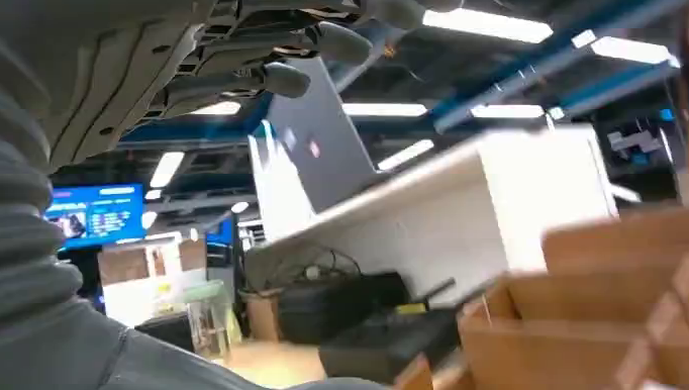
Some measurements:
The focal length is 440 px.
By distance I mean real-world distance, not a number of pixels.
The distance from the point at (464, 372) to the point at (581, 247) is 89 mm.
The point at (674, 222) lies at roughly 180 mm from the camera.
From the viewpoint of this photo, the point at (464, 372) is 220 mm away.
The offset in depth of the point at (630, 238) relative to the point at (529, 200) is -284 mm.
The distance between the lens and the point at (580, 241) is 216 mm.
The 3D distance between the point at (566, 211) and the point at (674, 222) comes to 336 mm.
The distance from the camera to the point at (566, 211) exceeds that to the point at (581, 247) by 280 mm.
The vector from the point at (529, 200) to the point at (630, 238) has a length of 294 mm.
